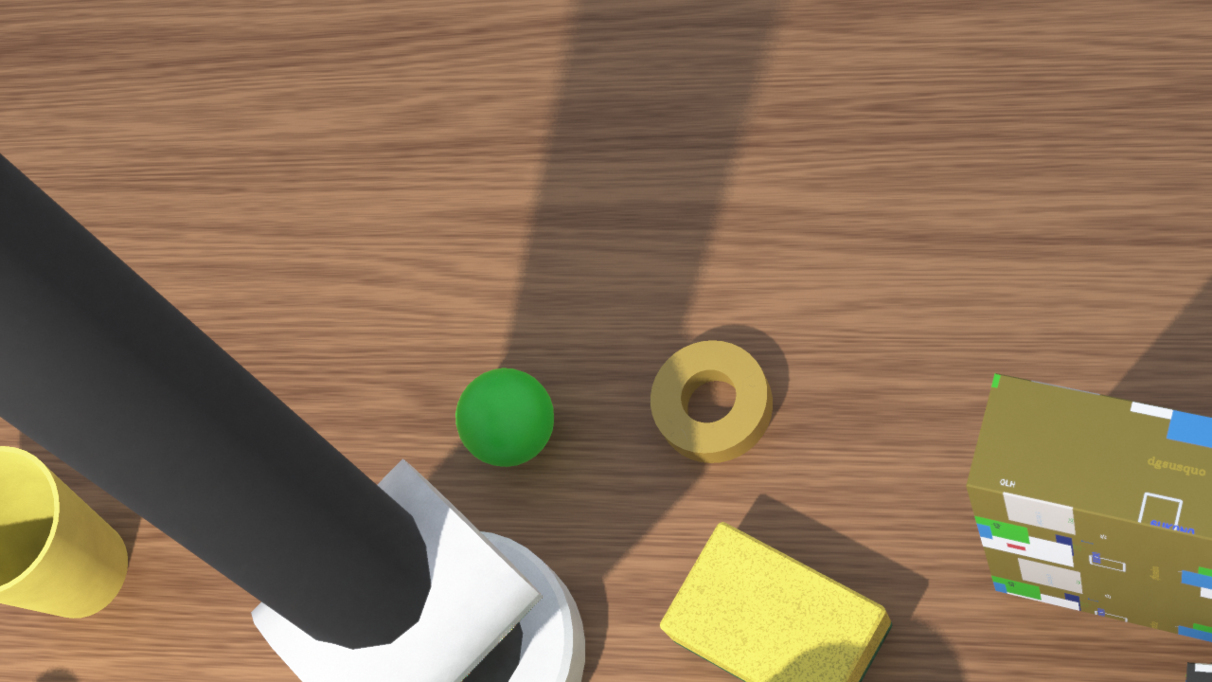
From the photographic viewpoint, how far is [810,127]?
47.83 inches

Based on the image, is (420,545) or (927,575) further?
(927,575)

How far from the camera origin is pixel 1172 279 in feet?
3.697

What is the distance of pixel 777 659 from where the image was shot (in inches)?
42.09

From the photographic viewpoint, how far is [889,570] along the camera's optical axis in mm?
1108

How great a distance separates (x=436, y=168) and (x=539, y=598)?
0.347 metres

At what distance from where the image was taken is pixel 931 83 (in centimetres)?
120.6

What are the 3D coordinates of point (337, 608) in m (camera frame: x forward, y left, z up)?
(0.941, 0.125, -0.125)

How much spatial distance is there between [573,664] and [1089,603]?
0.278 metres

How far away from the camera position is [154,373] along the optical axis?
31.04 inches

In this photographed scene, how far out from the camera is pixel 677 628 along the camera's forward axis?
42.85 inches

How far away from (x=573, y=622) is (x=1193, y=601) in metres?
0.332

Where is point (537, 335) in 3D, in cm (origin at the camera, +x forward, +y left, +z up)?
(121.0, 4.1, 0.3)

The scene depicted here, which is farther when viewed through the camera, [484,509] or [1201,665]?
[484,509]

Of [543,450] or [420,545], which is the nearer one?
[420,545]

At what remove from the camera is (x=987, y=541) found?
3.258 ft

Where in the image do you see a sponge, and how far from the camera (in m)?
(773, 616), 1.078 m

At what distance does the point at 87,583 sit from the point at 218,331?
0.597ft
